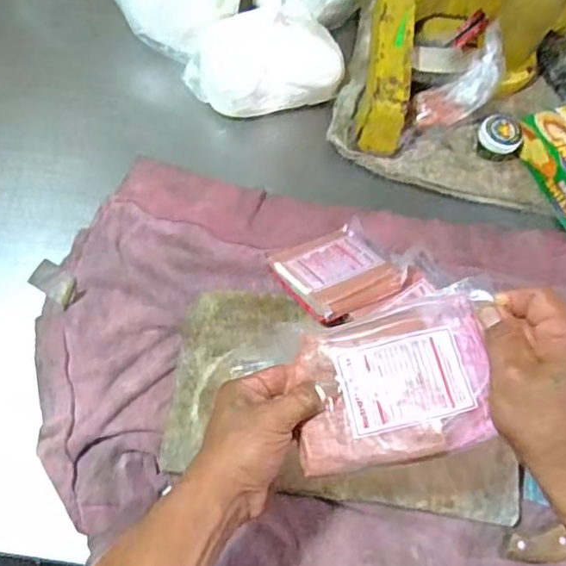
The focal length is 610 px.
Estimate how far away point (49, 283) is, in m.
0.644
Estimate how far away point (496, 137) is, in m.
0.738
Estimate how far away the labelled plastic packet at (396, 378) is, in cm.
43.7
